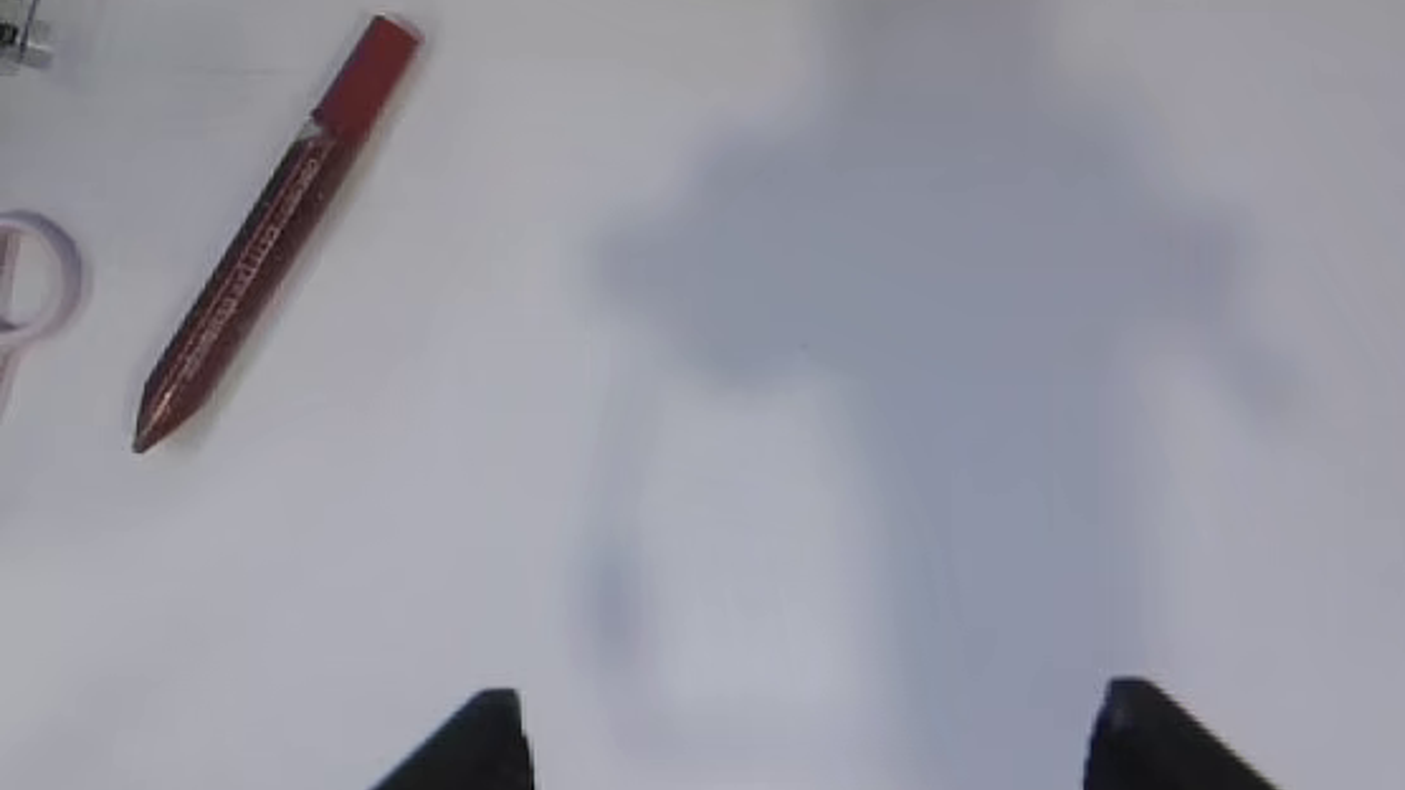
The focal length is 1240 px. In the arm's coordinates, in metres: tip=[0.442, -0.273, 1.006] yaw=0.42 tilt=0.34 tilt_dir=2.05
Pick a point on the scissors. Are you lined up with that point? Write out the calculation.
Scissors: at (18, 226)
Going straight down, the gripper lands at: (807, 481)
Gap right in the image ≈ -0.208 m
Gap up in the image ≈ 0.069 m
Image right, in the arm's axes = (cos(yaw), sin(yaw)) = (cos(0.42), sin(0.42)) = (0.913, 0.408)
Image up, in the arm's axes = (-sin(yaw), cos(yaw)) = (-0.408, 0.913)
Move = gap right × image right + gap up × image up = -0.208 × (0.913, 0.408) + 0.069 × (-0.408, 0.913) = (-0.218, -0.022) m
Target = tip + move = (0.442, -0.273) + (-0.218, -0.022) = (0.224, -0.295) m
Length of the move = √((-0.218)² + (-0.022)²) = 0.219 m
Lined up (within 0.02 m)? 0.219 ≥ 0.02, so no
